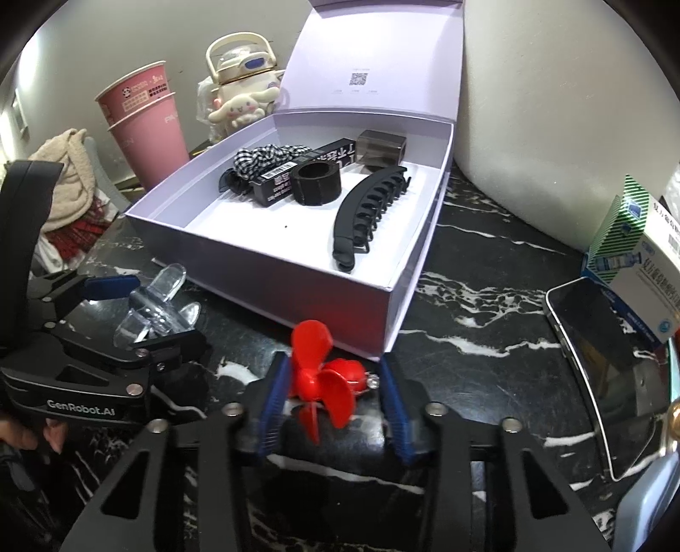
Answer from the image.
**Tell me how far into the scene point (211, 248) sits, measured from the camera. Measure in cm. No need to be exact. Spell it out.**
Twelve centimetres.

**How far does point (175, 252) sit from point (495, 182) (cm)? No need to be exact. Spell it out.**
Twenty-seven centimetres.

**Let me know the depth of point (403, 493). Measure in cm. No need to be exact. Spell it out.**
Nine centimetres.

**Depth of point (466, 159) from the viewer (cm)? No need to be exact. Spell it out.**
Twenty-two centimetres.

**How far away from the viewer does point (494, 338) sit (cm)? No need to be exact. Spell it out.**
Thirteen centimetres.

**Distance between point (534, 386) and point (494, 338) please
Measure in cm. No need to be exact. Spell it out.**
Four centimetres.

